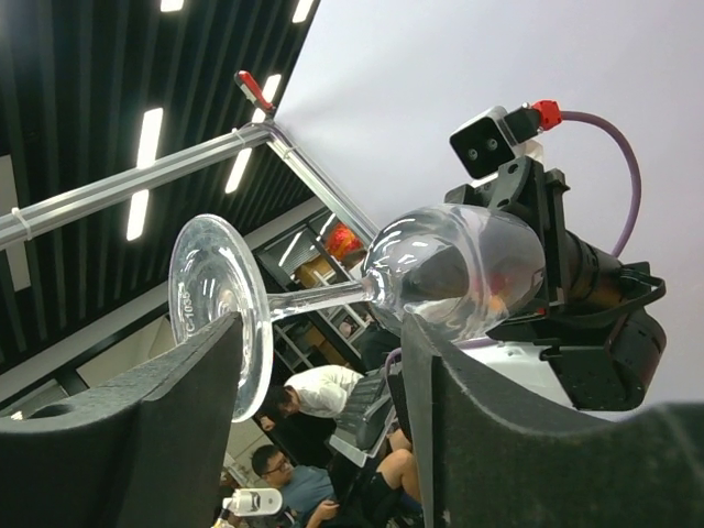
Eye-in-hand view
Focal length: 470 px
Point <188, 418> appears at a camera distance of 0.09m.
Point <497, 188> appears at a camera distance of 0.31m.
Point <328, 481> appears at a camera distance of 2.86m.
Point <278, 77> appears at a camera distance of 3.06m.
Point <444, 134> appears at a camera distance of 0.75m.
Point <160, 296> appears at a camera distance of 4.14m.
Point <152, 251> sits 3.70m from the camera.
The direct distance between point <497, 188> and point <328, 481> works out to 2.91m.
